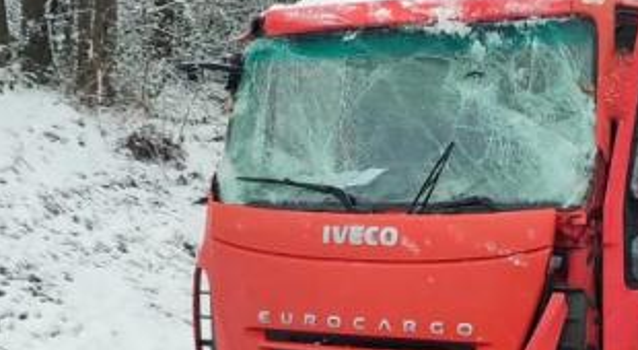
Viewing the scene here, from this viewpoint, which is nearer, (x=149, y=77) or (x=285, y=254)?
(x=285, y=254)

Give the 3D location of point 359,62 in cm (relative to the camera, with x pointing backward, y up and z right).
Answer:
(-521, 49, 18)

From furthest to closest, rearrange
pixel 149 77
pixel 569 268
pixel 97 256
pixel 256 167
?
pixel 149 77 > pixel 97 256 > pixel 256 167 > pixel 569 268

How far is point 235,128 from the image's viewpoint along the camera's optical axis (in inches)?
218

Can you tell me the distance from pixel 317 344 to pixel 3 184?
281 inches

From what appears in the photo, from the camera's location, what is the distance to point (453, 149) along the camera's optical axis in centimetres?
484

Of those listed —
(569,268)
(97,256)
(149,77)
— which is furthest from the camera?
(149,77)

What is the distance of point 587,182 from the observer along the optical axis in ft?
15.0

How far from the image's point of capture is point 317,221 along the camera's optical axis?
4847 millimetres

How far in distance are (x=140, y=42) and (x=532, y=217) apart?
39.4ft

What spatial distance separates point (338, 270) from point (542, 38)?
1.27 m

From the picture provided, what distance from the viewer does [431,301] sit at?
14.9 ft

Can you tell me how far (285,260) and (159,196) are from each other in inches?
320

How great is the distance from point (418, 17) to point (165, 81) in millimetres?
11786

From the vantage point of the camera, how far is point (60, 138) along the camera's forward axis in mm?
12873

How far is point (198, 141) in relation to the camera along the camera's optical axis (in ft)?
50.9

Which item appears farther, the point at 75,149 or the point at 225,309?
the point at 75,149

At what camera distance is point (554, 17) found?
4.76 meters

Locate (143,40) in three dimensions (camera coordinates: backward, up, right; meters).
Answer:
(-15.82, 1.75, -2.27)

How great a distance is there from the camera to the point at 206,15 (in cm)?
1605

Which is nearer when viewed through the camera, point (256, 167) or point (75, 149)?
point (256, 167)

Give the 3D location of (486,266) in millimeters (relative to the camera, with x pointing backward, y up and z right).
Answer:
(-4467, -352, 644)

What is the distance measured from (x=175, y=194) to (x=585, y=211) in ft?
29.5
